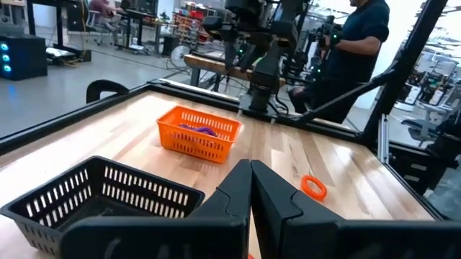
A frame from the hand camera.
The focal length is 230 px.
Along the image's vertical axis, the orange basket located at (x=200, y=144) is displaced from the black basket located at (x=103, y=188) in this direction: up.
Looking at the orange basket located at (x=200, y=144), you'd find the gripper off to the right in this shot.
The direction the black basket located at (x=103, y=188) must move sideways to be horizontally centred in the image is right.
